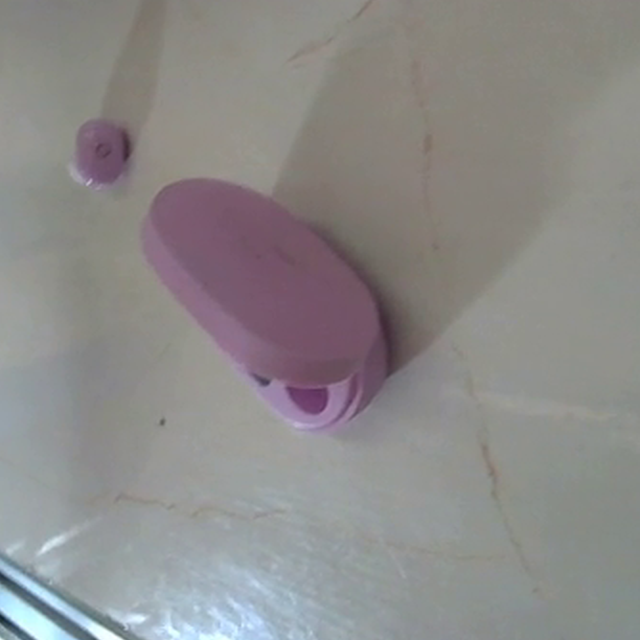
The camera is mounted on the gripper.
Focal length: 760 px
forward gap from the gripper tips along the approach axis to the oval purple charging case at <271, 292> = 2.6 in
